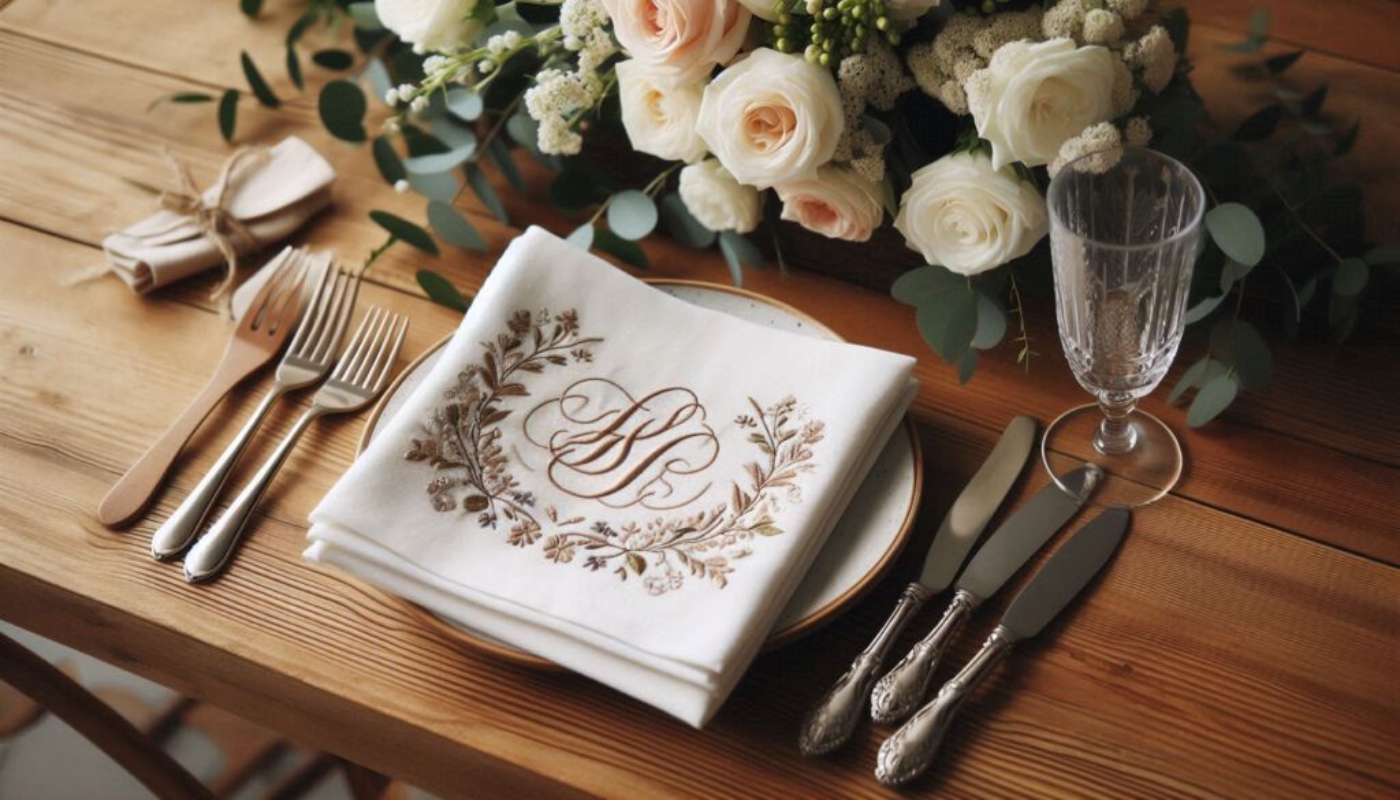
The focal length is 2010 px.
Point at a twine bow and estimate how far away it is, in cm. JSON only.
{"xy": [215, 209], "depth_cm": 113.0}
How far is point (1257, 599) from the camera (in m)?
0.93
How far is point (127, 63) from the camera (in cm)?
126.6
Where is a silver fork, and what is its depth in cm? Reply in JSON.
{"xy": [289, 379], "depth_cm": 104.2}
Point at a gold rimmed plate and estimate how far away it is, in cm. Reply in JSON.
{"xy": [851, 535], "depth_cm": 92.7}
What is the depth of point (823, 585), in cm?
90.7
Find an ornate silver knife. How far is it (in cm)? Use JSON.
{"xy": [930, 581], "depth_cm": 92.0}
